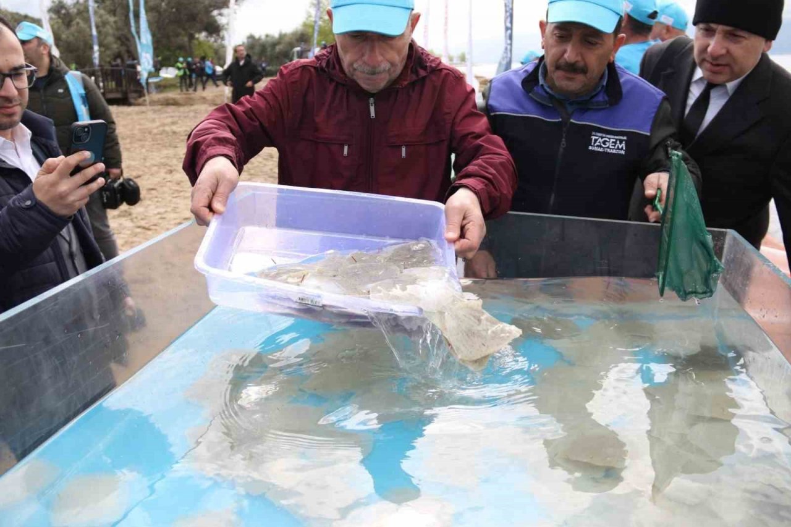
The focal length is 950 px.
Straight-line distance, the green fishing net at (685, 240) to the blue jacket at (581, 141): 0.5 m.
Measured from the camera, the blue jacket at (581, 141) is 2.5 m away.
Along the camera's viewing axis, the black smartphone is 1.9 m out.
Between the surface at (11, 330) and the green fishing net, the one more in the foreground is the surface at (11, 330).
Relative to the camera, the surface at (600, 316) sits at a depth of 2.3 m.
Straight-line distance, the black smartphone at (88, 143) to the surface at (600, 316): 1.3 m.
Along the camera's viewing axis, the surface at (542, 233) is 2.4 m out.
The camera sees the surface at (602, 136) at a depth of 2.4 m.
